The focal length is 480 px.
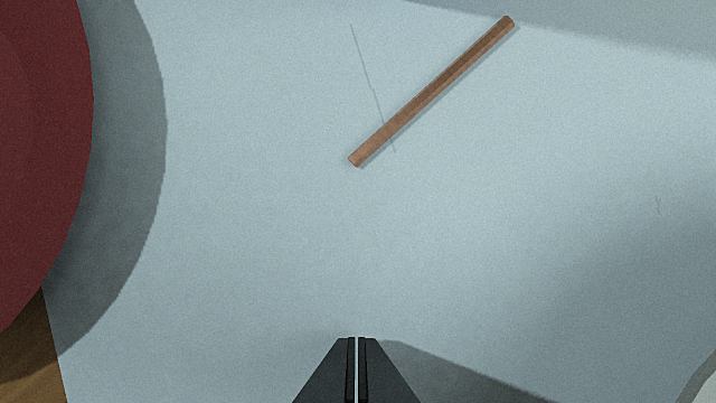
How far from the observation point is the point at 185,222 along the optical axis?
0.465ft

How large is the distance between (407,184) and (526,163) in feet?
0.101

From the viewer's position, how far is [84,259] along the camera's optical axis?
0.487ft

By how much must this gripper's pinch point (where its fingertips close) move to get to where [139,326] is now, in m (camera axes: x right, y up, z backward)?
(-0.065, -0.001, -0.022)

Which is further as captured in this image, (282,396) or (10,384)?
(10,384)

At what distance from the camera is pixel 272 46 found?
138 mm

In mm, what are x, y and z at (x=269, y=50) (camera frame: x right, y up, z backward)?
(-26, 44, -138)

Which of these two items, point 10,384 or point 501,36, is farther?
point 10,384

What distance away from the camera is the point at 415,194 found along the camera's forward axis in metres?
0.127

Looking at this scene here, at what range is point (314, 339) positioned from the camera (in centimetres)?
13.2

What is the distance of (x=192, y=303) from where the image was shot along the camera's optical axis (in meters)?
0.140

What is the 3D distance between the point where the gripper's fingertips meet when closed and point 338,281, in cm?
1.8

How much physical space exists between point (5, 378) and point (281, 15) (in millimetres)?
145

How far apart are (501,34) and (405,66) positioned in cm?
2.6

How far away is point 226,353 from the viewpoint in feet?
0.450

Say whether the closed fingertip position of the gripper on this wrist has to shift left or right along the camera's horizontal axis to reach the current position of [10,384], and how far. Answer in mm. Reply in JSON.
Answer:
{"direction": "left", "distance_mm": 112}

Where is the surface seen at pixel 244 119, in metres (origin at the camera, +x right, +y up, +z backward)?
(-0.033, 0.024, -0.139)

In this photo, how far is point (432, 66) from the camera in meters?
0.128

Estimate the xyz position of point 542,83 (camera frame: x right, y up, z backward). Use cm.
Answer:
(4.7, 3.0, -12.2)

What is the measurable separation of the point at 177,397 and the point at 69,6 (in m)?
0.115

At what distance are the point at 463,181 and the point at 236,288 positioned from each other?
71 mm

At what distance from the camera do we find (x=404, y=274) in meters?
0.127

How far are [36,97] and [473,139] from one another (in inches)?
5.22

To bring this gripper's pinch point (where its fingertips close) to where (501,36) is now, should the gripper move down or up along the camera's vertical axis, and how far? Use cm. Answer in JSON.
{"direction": "up", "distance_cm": 7.9}
